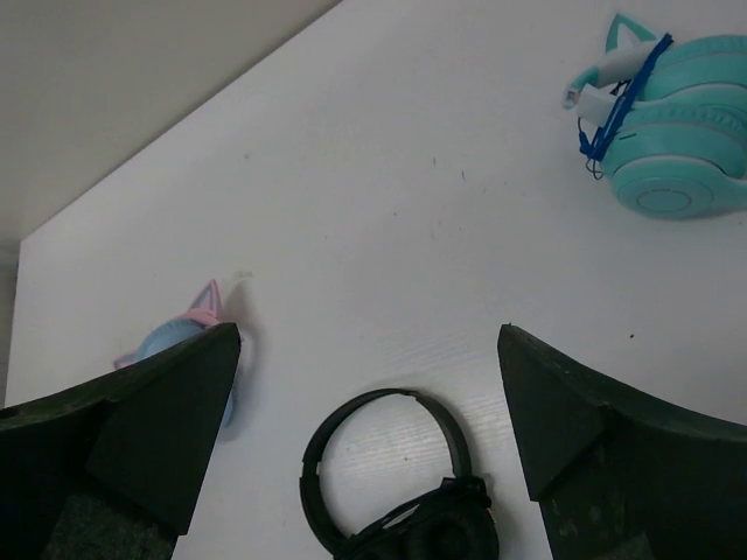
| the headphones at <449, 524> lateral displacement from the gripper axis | right by 54 mm |
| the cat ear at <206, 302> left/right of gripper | left |
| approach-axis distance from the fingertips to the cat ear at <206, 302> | 243 mm |
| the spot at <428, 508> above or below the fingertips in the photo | below |
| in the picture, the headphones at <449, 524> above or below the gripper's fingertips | below |
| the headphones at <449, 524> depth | 333 mm |
